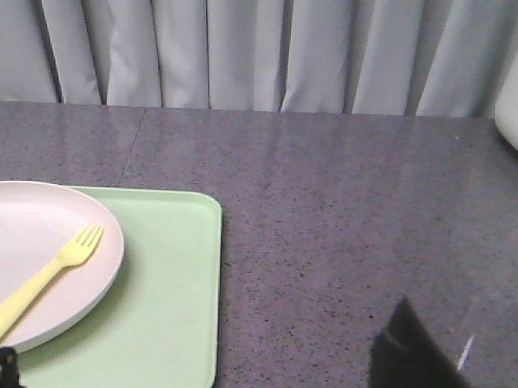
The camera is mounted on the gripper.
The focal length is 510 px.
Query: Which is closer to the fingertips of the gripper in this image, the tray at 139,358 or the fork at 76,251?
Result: the tray
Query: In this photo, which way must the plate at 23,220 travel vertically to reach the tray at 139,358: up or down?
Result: down
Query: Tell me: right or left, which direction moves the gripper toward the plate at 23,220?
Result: left
